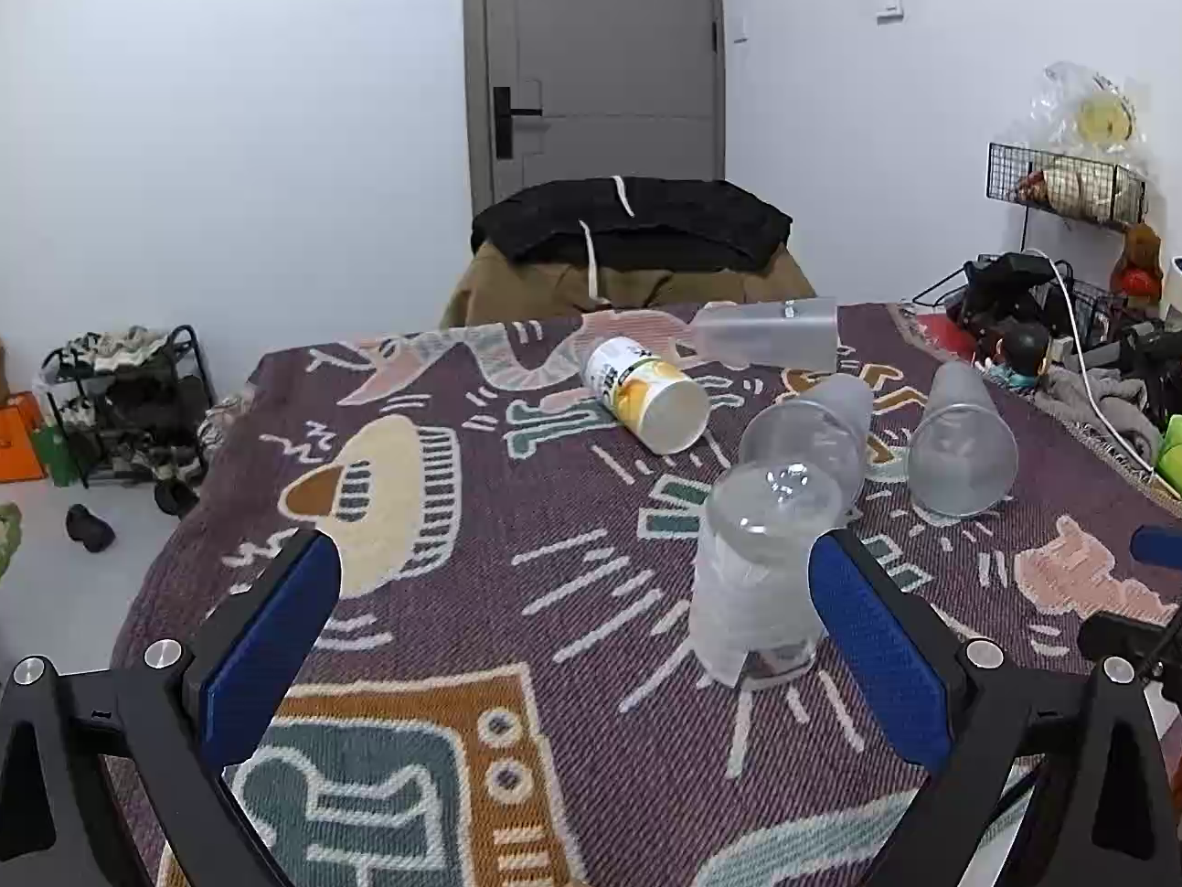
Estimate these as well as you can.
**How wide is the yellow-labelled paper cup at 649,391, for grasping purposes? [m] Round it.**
~0.06 metres

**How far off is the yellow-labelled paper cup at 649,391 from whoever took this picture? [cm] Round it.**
~42 centimetres

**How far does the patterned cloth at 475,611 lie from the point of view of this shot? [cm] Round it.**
~29 centimetres

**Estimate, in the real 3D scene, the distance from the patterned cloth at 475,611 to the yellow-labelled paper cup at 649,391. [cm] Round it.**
~21 centimetres

